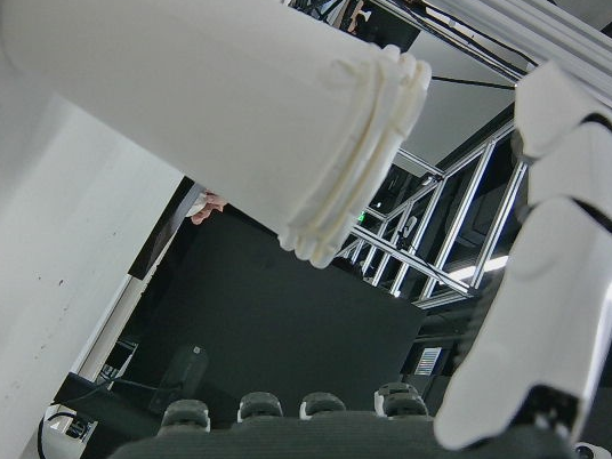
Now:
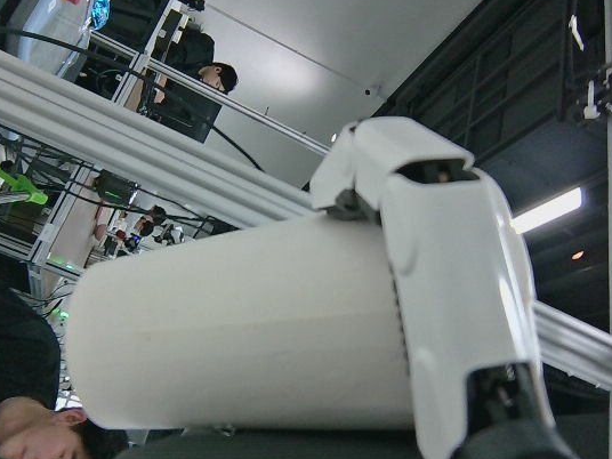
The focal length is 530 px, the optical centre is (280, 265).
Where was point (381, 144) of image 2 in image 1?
moved
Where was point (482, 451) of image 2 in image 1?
on the gripper
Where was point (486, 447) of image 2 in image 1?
on the gripper
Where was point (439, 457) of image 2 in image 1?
on the gripper
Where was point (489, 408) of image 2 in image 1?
on the gripper
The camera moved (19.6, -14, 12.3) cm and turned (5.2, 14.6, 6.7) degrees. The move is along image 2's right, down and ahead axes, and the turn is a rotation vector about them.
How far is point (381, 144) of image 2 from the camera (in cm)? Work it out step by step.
Match in image 1: it moved, so can't triangulate
Depth by eye ≈ 9.6 cm
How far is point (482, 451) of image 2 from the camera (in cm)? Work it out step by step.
Match in image 1: it moves with the camera, so can't triangulate
Depth by eye ≈ 7.5 cm
